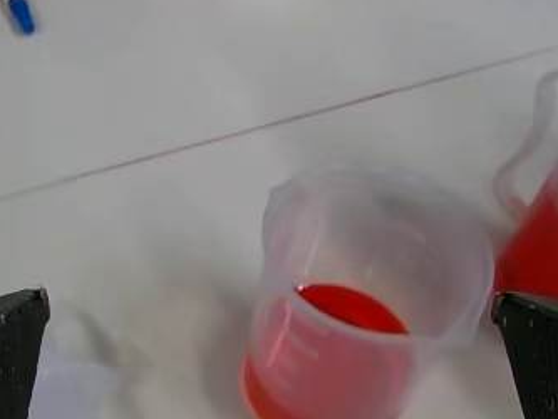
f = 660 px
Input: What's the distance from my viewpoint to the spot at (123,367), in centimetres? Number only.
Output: 26
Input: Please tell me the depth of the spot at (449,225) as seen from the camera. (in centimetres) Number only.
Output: 24
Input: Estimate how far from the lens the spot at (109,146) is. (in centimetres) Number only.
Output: 36
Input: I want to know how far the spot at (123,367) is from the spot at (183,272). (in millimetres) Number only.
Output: 57
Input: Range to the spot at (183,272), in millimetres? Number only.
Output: 302
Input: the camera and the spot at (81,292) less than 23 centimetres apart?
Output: no
